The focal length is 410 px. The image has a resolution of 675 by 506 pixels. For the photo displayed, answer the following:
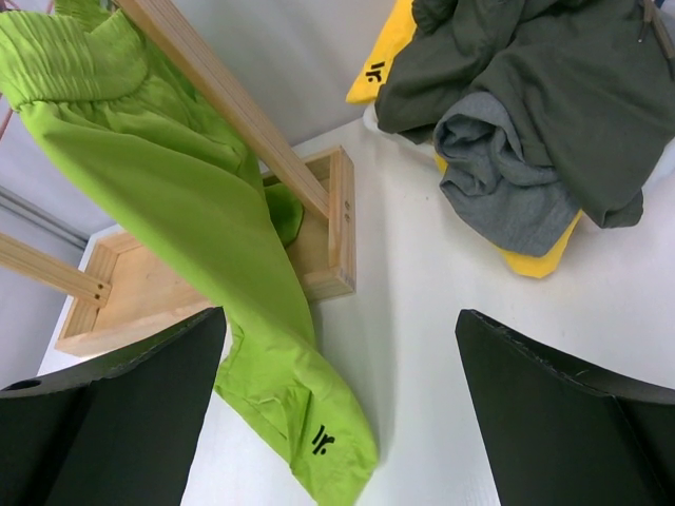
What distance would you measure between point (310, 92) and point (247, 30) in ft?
0.472

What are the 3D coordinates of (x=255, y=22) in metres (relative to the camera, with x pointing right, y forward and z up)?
(-0.126, 0.595, 0.346)

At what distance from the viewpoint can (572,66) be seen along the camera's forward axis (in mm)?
303

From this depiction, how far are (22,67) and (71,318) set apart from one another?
60.9 centimetres

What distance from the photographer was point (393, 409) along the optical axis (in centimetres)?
43.5

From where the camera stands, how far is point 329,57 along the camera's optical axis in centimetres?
64.8

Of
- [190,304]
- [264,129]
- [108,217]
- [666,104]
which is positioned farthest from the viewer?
[108,217]

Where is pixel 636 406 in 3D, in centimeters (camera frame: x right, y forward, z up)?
(4.6, 6.0, -2.3)

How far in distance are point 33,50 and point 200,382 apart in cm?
28.5

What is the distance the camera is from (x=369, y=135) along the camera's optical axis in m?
0.659

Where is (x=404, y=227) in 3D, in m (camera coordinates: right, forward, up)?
(0.086, 0.539, 0.036)

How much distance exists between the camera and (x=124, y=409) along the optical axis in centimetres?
8.3

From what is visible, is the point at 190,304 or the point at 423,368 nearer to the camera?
the point at 423,368

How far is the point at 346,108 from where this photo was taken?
0.729m

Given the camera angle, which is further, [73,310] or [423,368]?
[73,310]

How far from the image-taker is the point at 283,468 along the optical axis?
47.4cm

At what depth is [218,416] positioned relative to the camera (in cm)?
54.7

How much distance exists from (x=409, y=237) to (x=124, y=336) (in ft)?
1.737

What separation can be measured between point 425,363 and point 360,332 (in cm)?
9.1

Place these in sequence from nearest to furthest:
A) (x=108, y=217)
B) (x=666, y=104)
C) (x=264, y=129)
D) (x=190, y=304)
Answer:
1. (x=666, y=104)
2. (x=264, y=129)
3. (x=190, y=304)
4. (x=108, y=217)

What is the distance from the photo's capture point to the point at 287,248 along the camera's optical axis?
1.905 feet

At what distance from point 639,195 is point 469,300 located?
199 millimetres

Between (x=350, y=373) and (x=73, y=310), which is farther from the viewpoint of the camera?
(x=73, y=310)
